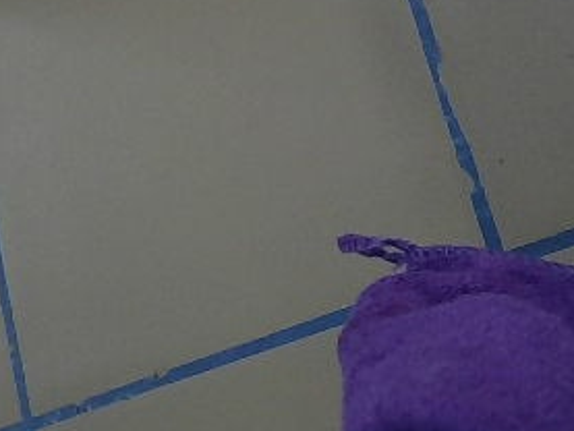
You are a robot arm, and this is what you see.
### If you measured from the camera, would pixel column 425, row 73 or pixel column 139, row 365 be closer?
Pixel column 425, row 73 is in front.

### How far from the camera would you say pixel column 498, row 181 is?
Around 57.5cm.

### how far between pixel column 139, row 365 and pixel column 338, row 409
About 16.3cm, straight-line.

